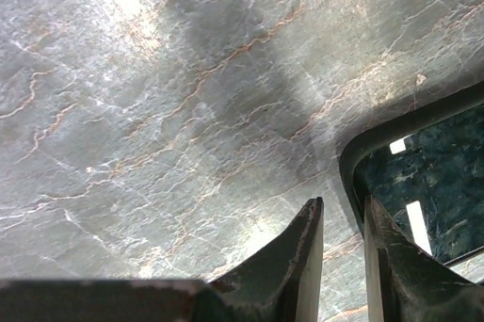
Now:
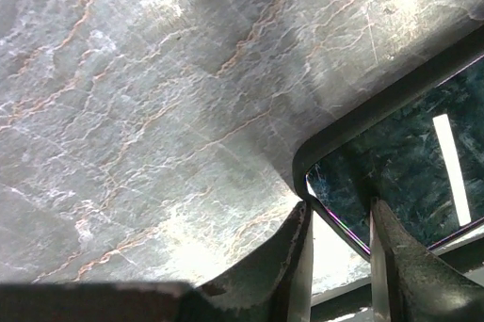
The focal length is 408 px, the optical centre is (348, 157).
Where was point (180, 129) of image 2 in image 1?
[251, 184]
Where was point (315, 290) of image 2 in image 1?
out of view
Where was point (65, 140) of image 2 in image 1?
[152, 193]
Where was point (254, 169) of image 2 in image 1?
hidden
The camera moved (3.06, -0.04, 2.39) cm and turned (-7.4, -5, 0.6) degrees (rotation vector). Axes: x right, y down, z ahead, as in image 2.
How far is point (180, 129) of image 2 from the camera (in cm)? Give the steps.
Match in image 1: (251, 184)
Lens distortion: small
Corrected for the turn = (251, 184) rotated by (7.4, 5, -0.6) degrees = (288, 132)
Disparity in x = 288 - 180 = 108 px
Pixels from centre = 288 - 348 = -60 px
Depth = (focal length * move right - pixels from centre * move ahead) / disparity = (408 * 3.06 - (-60) * 2.39) / 108 = (1248.48 - (-143.4)) / 108 = 1391.88 / 108 = 12.9 cm
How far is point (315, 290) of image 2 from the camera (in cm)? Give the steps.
Match in image 1: out of view, so can't triangulate
Depth by eye: about 19.3 cm
